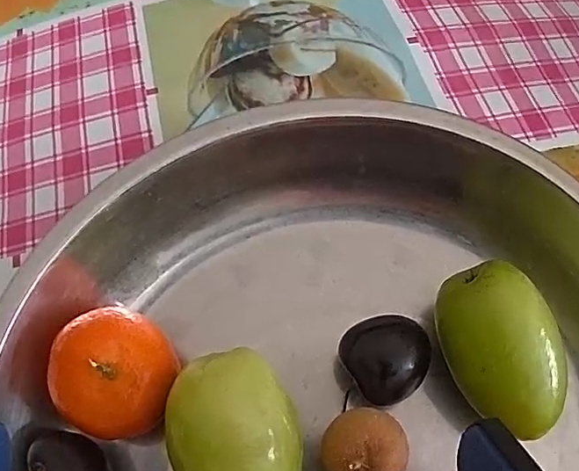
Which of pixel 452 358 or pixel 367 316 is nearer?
pixel 452 358

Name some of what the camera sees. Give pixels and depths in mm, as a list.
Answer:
- green mango (234, 443): 130 mm
- steel bowl (80, 258): 161 mm

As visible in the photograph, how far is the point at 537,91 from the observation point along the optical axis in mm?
221

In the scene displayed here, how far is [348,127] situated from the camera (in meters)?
0.176

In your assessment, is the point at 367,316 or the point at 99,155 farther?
the point at 99,155

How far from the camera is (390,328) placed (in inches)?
6.19

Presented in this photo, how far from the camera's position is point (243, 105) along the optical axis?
217 millimetres

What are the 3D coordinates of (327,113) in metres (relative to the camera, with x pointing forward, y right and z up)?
(0.175, 0.013, 0.040)

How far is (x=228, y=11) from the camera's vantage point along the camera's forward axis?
0.785 feet

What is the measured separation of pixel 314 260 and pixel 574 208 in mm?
91

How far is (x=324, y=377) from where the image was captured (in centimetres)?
17.1

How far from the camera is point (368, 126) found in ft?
0.577

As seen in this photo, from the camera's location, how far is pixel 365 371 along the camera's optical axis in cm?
15.4

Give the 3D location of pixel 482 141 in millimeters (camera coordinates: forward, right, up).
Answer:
(170, 65, 31)

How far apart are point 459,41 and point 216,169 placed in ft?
0.443

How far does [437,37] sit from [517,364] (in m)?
0.155

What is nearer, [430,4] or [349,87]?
[349,87]

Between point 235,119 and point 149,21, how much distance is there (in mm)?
103
